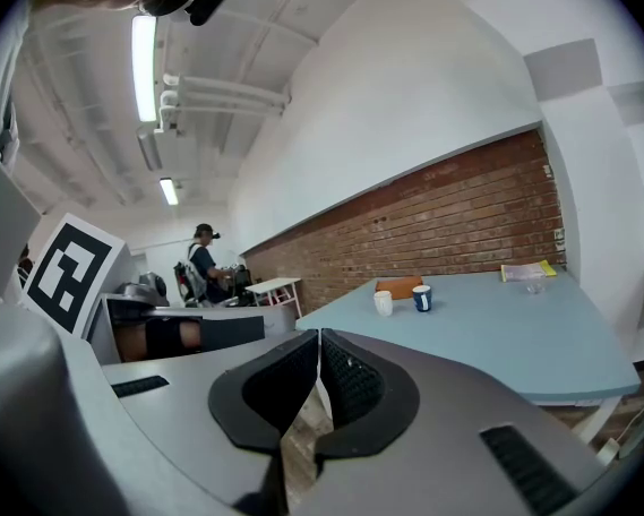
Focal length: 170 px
Seen from the camera, point (x=451, y=294) lies at a depth of 0.67 m.
The nearer to the camera, of point (x=354, y=297) and point (x=225, y=367), is point (x=225, y=367).
Along the camera's viewing axis, point (x=255, y=276) is 3.93 m out.
